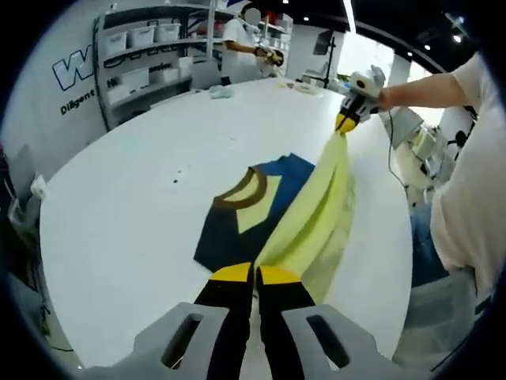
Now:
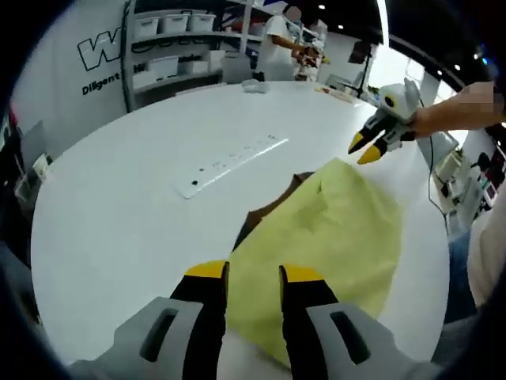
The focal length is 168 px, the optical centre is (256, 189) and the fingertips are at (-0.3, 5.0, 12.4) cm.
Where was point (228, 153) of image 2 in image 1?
[203, 155]
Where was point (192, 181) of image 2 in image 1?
[175, 180]
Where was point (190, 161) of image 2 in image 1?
[170, 165]
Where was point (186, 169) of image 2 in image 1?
[169, 172]
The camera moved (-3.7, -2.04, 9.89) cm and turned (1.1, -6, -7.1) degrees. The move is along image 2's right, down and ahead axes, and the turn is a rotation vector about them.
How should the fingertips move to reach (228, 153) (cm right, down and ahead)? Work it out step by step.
In image 1: (203, 155)
Lens distortion: small
With the camera's turn undone = (203, 155) rotated by (-1.1, 6, 7.1) degrees = (226, 154)
Parallax in x = 226 - 228 = -2 px, too small to triangulate
Depth ≈ 33.3 cm
Right of the camera ≈ -5.7 cm
Down from the camera ≈ -7.2 cm
Offset = (right, down, depth) - fingertips = (-5.7, -7.2, 33.3) - (-0.3, 5.0, 12.4) = (-5.4, -12.2, 20.9) cm
Between the fingers? no
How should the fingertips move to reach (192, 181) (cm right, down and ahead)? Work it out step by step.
In image 1: (175, 180)
Lens distortion: small
With the camera's turn undone = (175, 180) rotated by (-1.1, 6, 7.1) degrees = (197, 175)
Parallax in y = 175 - 181 = -6 px, too small to triangulate
Depth ≈ 27.0 cm
Right of the camera ≈ -10.8 cm
Down from the camera ≈ -1.3 cm
Offset = (right, down, depth) - fingertips = (-10.8, -1.3, 27.0) - (-0.3, 5.0, 12.4) = (-10.5, -6.3, 14.6) cm
Between the fingers? no
